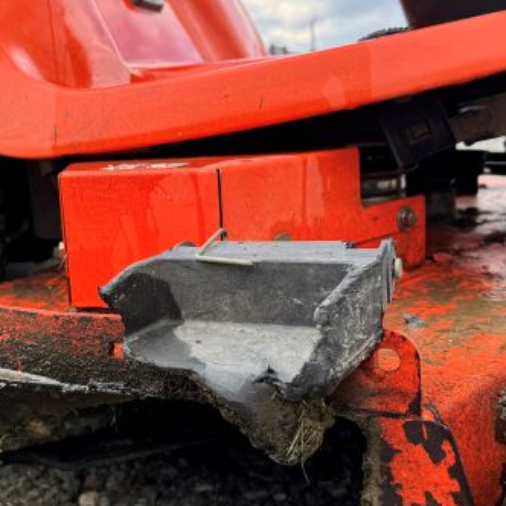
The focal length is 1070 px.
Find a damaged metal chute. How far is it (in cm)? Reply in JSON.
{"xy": [261, 329], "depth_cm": 74.7}
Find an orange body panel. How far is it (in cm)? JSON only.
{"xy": [76, 37], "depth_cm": 117.6}
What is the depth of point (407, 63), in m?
0.989
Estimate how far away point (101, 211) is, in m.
0.988
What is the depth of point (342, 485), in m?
1.118
